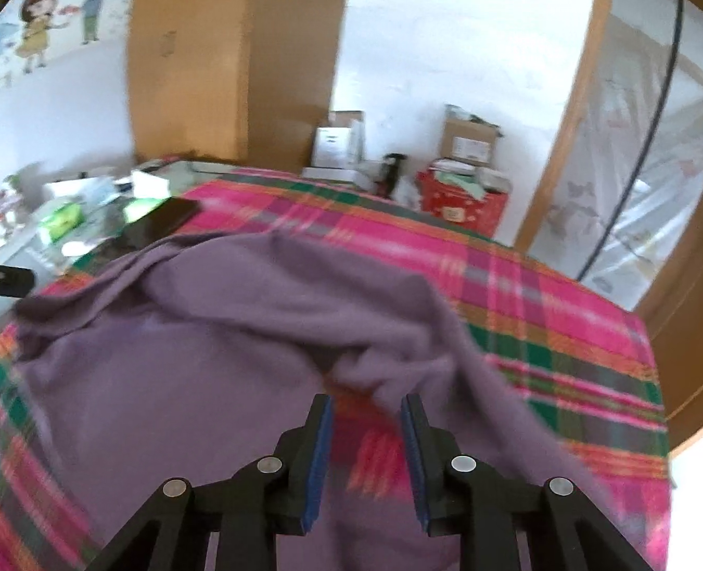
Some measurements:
Input: Pixel (535, 420) is how far from the camera? Roughly is fine. Use a full sentence.
Output: The distance from the camera to pixel (535, 420) is 17 cm.
Input: Camera-to-pixel (488, 248) range? Roughly is fine. Use a full sentence.
Output: In camera coordinates, pixel (488, 248) has a depth of 43 cm.
Input: the depth at pixel (124, 319)? Roughly is fine. Use a full sentence.
Output: The camera is separated from pixel (124, 319) by 24 cm.
Input: Find which of pixel (537, 158) and pixel (545, 377) lies farther from the camera. Use a full sentence.
Output: For pixel (537, 158) versus pixel (545, 377), the deeper object is pixel (537, 158).
Input: Check which of pixel (329, 95) and pixel (386, 534) is farther from the camera. Use a full sentence.
Output: Seen from the camera, of pixel (329, 95) and pixel (386, 534) the further one is pixel (329, 95).
Input: In the actual world, pixel (545, 377) is how far from pixel (488, 248)? Roughly is fine. Use a full sentence.
Output: The actual distance between pixel (545, 377) and pixel (488, 248) is close to 22 cm.
